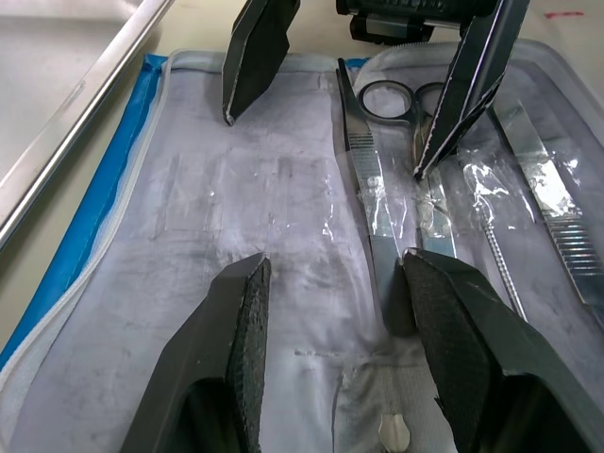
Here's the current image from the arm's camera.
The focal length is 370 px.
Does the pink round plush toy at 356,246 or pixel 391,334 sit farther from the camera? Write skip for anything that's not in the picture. skip
quick check: pixel 312,122 or the forceps at 368,209 closer to cam? Write skip for anything that's not in the picture. The nearer one is the forceps at 368,209.
Distance from pixel 121,59 to pixel 43,300? Roughly 10.2 centimetres.
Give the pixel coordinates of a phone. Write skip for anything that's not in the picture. skip
